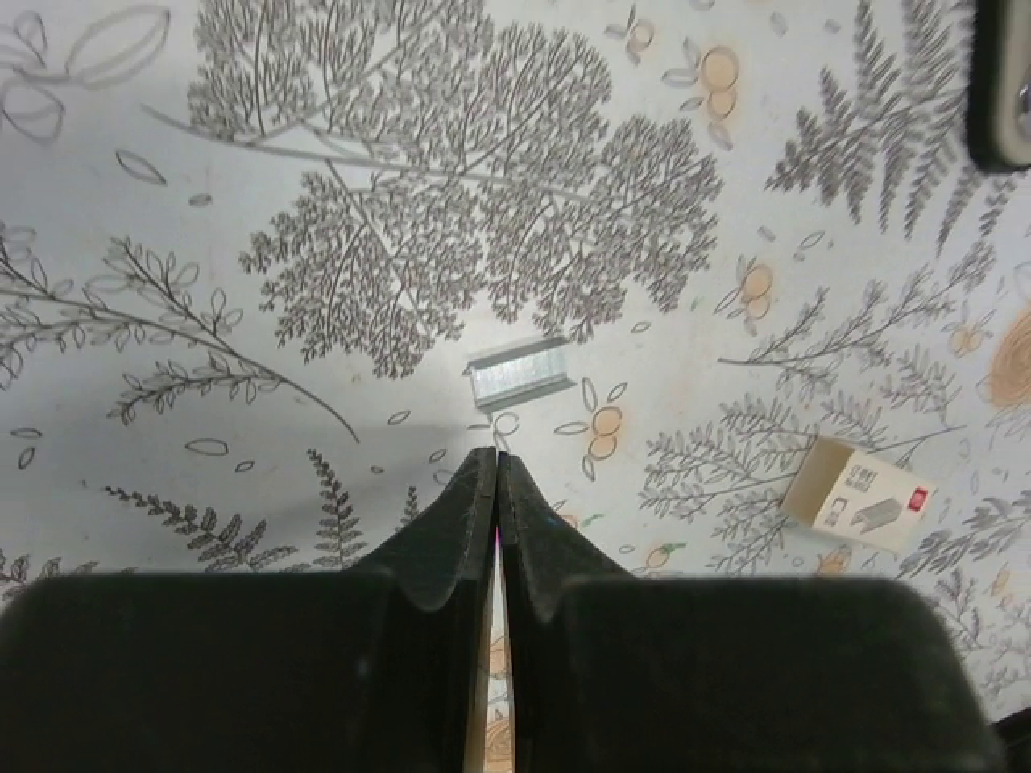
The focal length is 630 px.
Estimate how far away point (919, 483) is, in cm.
22.6
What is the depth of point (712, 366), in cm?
19.0
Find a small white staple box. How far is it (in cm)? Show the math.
Location: (849, 495)
Edges: (841, 535), (876, 458)
Size in the image = √((876 - 841)² + (535 - 458)²) = 85 px
Physical size ≈ 2.9 cm
Depth = focal length · physical size / size in the image = 630 · 2.9 / 85 = 21.5 cm
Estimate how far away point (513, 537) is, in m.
0.09
